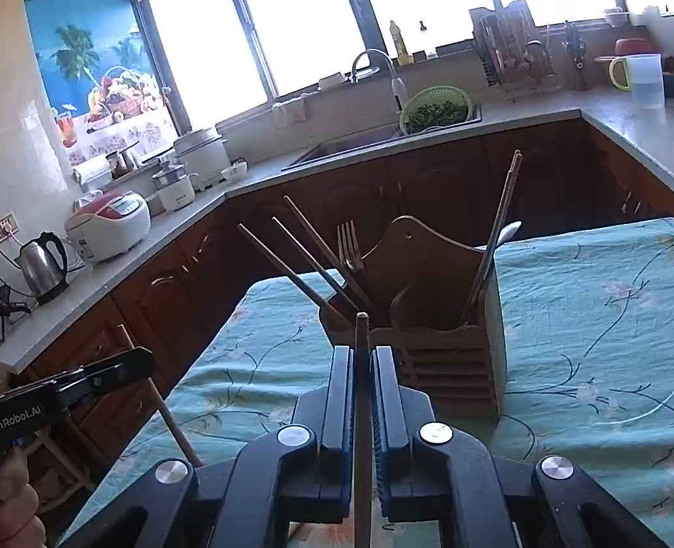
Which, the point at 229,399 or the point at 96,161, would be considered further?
the point at 96,161

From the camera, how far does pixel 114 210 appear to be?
1073 millimetres

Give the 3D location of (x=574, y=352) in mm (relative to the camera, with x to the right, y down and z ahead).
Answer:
(212, 74, 308)

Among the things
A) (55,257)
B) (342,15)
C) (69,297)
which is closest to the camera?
(69,297)

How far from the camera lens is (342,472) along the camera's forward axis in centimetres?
7.4

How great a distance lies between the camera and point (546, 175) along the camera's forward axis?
3.370 feet

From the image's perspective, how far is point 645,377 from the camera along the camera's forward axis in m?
0.247

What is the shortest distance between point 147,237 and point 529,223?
4.026ft

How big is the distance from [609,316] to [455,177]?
0.888 metres

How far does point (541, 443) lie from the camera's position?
9.75 inches

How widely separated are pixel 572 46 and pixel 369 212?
1.075m

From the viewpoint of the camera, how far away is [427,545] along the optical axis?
217 mm

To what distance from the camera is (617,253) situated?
0.389 m

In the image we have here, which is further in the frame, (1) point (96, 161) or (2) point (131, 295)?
(1) point (96, 161)

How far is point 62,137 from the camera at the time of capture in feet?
4.278

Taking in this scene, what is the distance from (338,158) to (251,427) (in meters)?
1.021

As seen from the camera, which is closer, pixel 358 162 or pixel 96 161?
pixel 358 162

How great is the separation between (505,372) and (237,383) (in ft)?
0.979

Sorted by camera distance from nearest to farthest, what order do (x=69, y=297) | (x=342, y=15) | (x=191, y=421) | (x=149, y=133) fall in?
(x=191, y=421), (x=69, y=297), (x=342, y=15), (x=149, y=133)

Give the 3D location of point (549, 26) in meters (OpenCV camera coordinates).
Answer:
(0.876, -1.026, 1.244)

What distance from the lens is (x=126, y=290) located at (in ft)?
3.273

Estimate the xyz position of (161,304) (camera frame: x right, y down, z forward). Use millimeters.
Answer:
(-527, 95, 1113)

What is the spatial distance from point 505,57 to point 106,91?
1.768 metres
